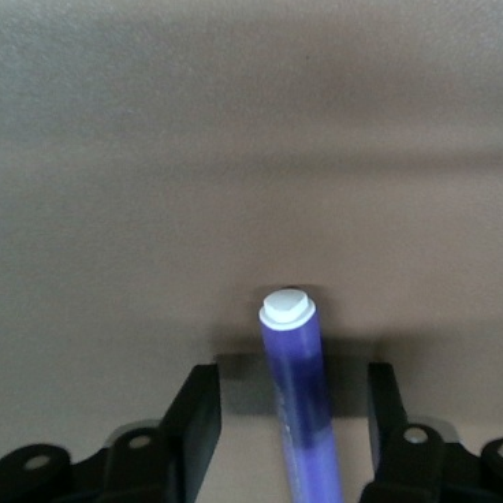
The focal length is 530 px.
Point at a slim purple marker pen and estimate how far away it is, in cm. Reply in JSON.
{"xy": [302, 405], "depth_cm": 14.7}
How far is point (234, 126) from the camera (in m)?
0.135
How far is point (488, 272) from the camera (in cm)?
14.5
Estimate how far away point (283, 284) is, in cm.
14.8
